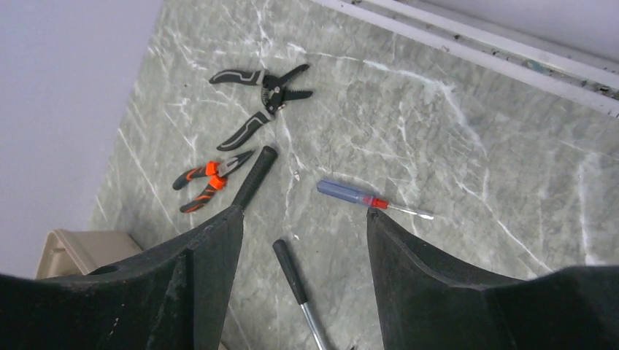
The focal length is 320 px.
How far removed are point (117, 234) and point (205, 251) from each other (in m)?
0.539

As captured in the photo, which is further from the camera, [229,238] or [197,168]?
[197,168]

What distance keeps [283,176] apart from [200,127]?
0.563 feet

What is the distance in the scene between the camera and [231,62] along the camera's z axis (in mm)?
452

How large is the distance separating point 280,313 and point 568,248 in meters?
0.315

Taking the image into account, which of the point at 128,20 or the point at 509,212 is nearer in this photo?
the point at 509,212

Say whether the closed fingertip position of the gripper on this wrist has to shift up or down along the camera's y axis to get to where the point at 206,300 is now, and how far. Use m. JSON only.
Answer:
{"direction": "down", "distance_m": 0.022}

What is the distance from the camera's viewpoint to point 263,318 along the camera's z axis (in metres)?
0.417

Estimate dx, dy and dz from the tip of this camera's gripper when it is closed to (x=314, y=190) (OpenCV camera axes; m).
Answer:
(0.005, 0.002, 0.233)

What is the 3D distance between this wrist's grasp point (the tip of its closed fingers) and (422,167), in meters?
0.208

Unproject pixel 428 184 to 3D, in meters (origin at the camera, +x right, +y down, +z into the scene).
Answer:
(0.113, 0.011, 0.318)

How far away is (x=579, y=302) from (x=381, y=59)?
343 mm

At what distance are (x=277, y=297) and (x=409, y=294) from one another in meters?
0.359

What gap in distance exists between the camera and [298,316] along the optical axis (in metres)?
0.390

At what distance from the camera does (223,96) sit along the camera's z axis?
1.501 ft

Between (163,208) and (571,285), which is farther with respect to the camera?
(163,208)

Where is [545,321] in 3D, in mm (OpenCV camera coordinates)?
(28, 18, 37)

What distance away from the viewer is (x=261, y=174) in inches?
16.11

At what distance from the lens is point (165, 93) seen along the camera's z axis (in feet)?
1.715

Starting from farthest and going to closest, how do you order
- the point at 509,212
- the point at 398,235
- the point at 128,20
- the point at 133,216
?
the point at 133,216 → the point at 128,20 → the point at 509,212 → the point at 398,235

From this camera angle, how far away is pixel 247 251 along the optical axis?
43.3 centimetres

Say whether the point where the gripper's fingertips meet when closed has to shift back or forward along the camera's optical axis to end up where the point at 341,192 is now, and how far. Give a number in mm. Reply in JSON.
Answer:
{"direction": "forward", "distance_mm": 202}

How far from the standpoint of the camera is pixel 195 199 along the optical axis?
0.457 metres

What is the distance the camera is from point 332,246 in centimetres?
36.9

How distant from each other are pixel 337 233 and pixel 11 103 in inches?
19.53

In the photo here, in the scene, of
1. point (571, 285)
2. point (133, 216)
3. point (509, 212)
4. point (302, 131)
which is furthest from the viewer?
point (133, 216)

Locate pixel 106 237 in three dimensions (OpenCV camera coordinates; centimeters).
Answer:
(-34.4, 10.5, 51.6)
